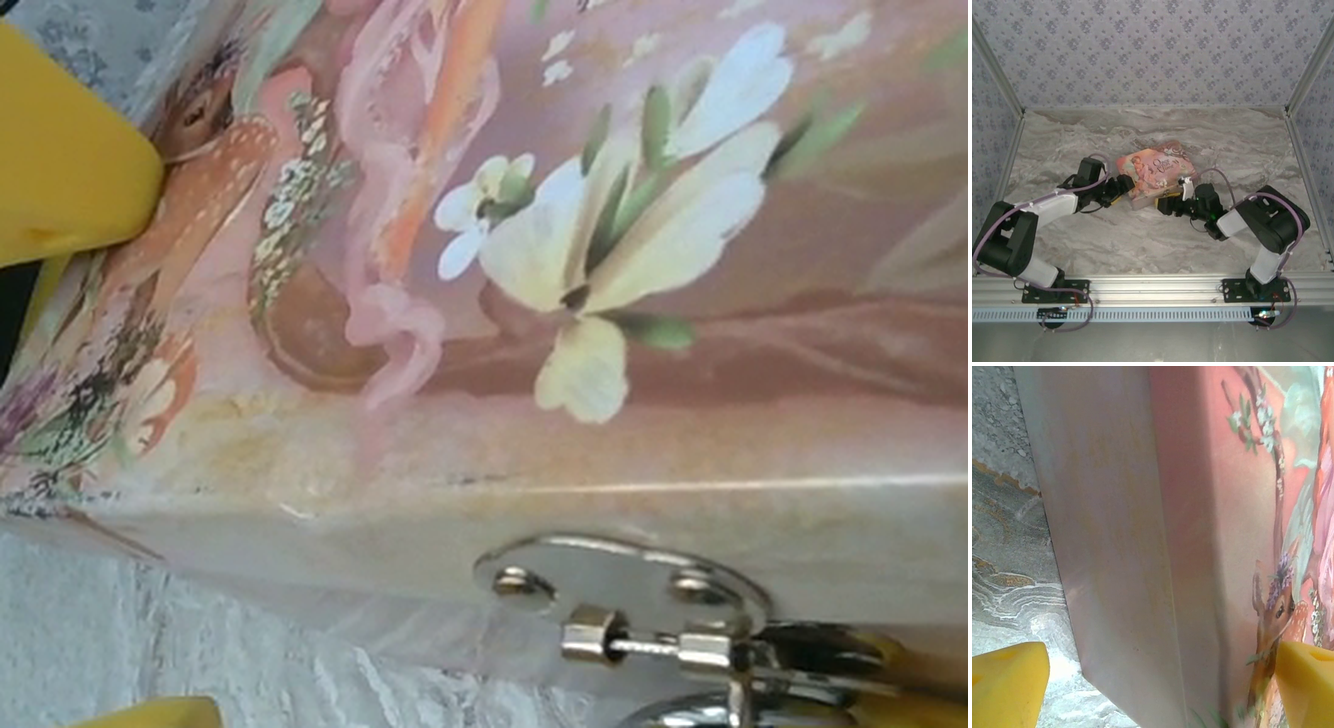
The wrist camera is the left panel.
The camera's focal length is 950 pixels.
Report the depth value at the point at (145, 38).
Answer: approximately 25.7 inches
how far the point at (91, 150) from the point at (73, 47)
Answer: approximately 22.3 inches
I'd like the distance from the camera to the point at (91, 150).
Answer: approximately 5.3 inches
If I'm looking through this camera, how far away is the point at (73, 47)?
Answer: approximately 24.8 inches
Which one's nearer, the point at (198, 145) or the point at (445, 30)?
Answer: the point at (445, 30)
